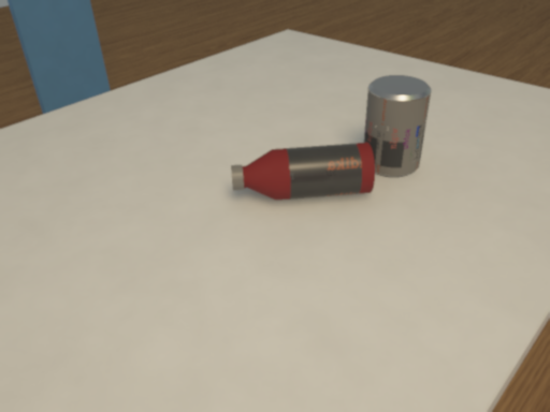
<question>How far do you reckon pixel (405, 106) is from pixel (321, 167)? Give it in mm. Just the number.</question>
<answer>121</answer>
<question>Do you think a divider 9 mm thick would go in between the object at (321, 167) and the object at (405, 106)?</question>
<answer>Yes</answer>
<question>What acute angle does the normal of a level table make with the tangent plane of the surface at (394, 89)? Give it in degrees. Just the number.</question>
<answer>89</answer>
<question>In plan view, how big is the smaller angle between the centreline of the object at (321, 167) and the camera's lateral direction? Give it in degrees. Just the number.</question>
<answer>6</answer>
